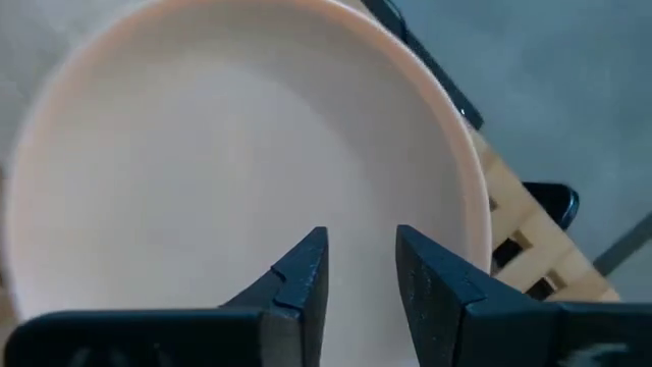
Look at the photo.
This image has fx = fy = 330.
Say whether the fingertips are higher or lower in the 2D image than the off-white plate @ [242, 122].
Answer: lower
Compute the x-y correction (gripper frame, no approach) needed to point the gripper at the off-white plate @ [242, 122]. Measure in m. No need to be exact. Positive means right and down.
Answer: [-0.05, -0.03]
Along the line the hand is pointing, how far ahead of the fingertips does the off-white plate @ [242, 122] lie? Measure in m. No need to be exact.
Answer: 0.05
